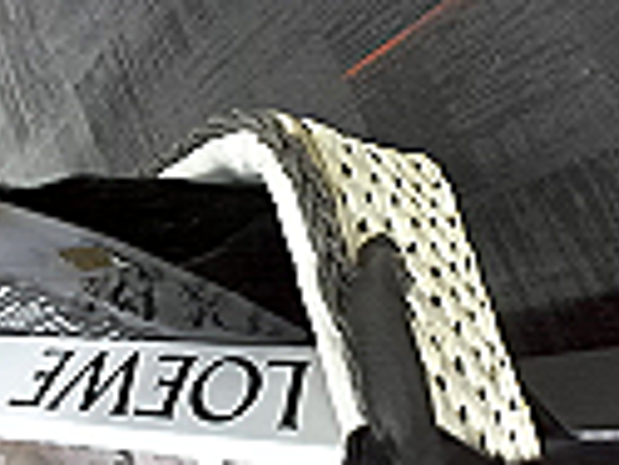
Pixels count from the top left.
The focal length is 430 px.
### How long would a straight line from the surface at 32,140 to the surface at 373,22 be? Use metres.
1.050 metres

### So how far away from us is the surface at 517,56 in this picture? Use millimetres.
510 millimetres

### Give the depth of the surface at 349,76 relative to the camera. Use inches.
25.2 inches

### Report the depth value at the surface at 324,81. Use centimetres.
66.5 centimetres

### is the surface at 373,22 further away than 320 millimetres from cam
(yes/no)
yes

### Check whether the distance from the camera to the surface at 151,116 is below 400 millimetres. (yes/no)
no

